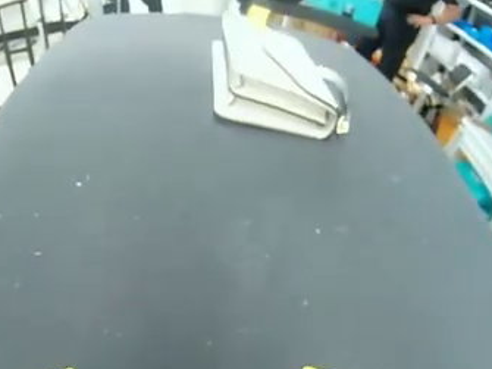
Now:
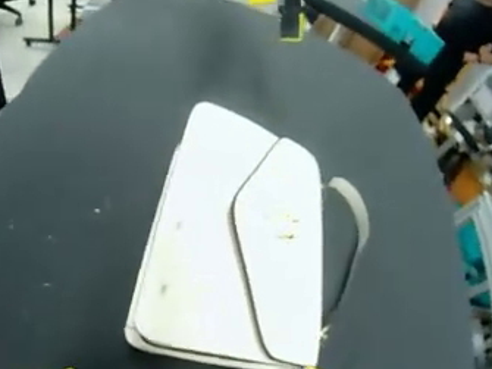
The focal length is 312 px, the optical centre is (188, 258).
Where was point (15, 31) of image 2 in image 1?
out of view
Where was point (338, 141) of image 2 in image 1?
hidden
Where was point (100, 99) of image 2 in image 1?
[69, 106]
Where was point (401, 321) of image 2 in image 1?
[417, 231]
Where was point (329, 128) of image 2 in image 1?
hidden
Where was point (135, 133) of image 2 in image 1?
[106, 122]
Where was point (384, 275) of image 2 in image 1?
[383, 193]
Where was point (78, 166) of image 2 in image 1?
[58, 157]
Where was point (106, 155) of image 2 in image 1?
[82, 143]
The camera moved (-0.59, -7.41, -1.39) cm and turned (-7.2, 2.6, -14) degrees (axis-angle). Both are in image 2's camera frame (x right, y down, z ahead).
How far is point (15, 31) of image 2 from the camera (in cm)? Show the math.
In image 1: out of view, so can't triangulate
Depth ≈ 143.0 cm
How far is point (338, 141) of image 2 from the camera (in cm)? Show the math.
In image 1: hidden, so can't triangulate
Depth ≈ 37.5 cm
